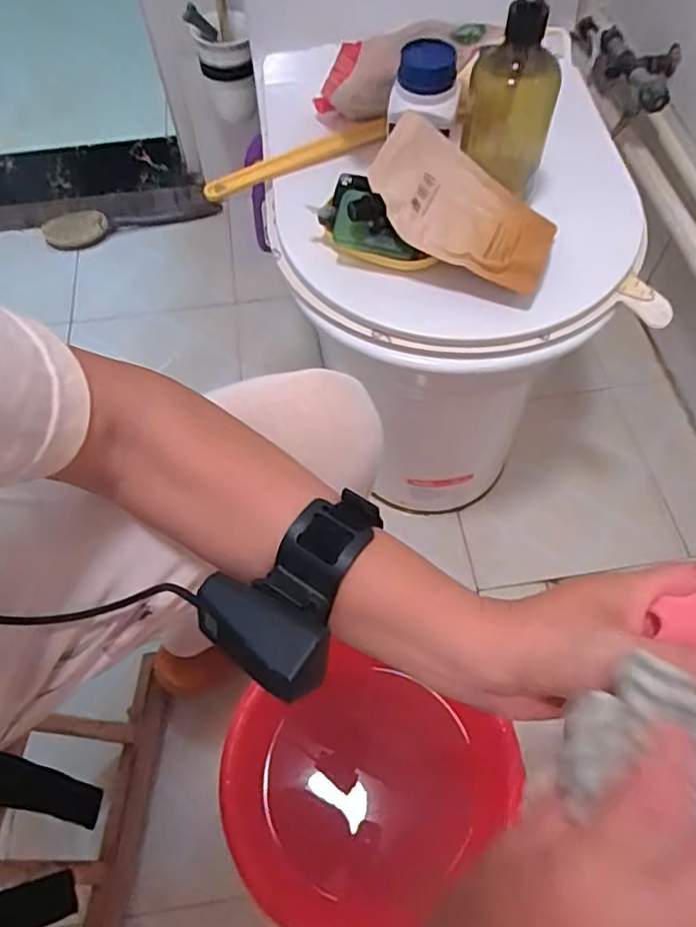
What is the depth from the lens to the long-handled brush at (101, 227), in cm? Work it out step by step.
Edge pixels: (49, 247), (218, 206)
Real span parallel to the image plane ≈ 33.4 cm
Span in the image = √((218 - 49)² + (247 - 206)²) = 174 px
Focal length ≈ 620 px
Depth = focal length · real span / span in the image = 620 · 33.4 / 174 = 119.0 cm
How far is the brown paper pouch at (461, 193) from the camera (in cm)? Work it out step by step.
Edge pixels: (378, 153), (539, 285)
Real span parallel to the image plane ≈ 18.1 cm
Span in the image = √((539 - 378)² + (285 - 153)²) = 208 px
Depth = focal length · real span / span in the image = 620 · 18.1 / 208 = 54.0 cm
